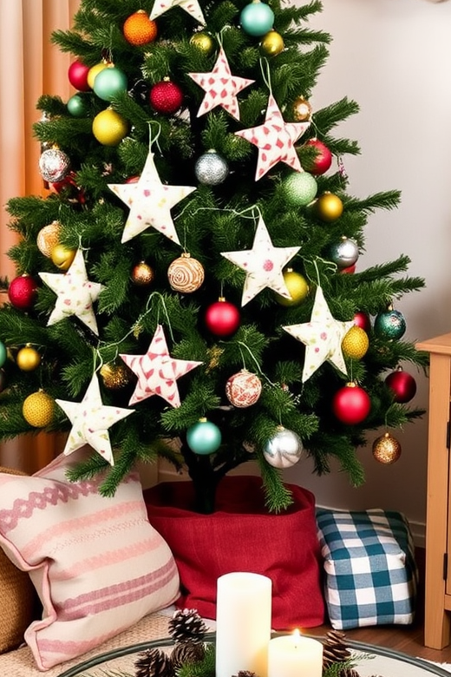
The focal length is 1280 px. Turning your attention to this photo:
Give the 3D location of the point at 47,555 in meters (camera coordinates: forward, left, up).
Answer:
(2.89, 0.40, -0.49)

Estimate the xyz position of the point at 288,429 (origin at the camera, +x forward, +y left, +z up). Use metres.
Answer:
(3.01, -0.15, -0.21)

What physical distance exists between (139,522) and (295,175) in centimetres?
91

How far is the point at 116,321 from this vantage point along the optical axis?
295 cm

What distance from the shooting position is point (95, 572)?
9.64ft

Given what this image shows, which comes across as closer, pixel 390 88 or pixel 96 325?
pixel 96 325

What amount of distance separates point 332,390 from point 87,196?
2.50 feet

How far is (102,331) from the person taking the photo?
123 inches

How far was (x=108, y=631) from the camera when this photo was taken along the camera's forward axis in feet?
9.75

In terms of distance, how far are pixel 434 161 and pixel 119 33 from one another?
41.8 inches

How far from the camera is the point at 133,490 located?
3.17 meters

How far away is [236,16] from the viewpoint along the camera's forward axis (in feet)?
9.90

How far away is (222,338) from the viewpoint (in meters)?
2.98

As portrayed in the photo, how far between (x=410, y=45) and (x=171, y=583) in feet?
5.38

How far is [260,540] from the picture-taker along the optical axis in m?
3.17

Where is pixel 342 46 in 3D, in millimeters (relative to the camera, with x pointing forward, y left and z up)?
(3750, -342, 857)

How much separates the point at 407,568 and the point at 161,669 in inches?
57.1

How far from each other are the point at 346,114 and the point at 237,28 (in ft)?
1.21

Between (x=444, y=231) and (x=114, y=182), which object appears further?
(x=444, y=231)

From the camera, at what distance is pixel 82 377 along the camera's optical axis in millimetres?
2952

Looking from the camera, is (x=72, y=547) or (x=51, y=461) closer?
(x=72, y=547)
